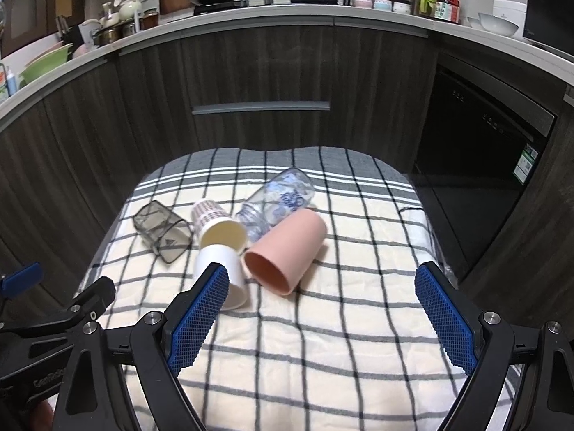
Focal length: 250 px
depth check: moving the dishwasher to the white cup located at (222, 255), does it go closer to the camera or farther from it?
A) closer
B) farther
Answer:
A) closer
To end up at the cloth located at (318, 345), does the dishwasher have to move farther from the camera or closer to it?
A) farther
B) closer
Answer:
B) closer
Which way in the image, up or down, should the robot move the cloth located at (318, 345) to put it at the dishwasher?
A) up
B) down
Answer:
A) up
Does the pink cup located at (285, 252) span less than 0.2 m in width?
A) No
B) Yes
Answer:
B) Yes
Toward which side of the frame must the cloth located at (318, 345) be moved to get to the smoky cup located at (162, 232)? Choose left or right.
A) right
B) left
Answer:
B) left
